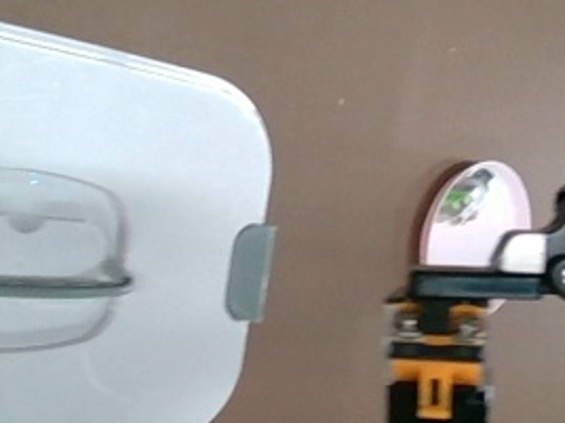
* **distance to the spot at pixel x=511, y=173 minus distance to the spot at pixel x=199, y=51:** 255 mm.
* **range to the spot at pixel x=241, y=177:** 518 mm.
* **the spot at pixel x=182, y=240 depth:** 498 mm.
